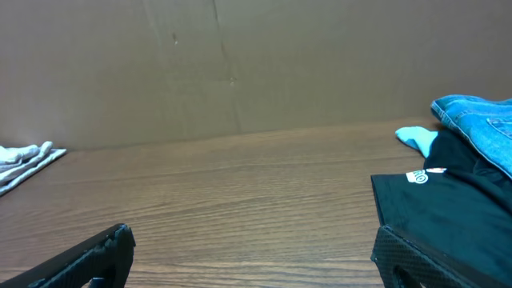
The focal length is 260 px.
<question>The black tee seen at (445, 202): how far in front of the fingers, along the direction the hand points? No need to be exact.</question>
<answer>Around 0.20m forward.</answer>
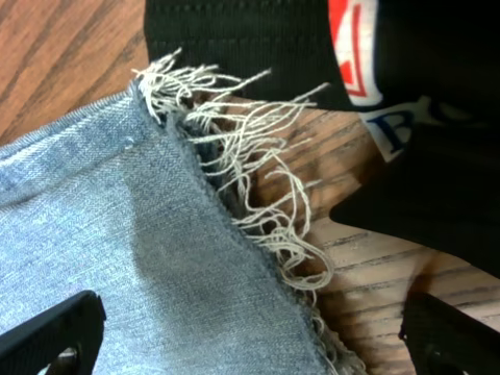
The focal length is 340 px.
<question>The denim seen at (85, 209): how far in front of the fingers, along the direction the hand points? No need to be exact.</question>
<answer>Around 0.03m forward.</answer>
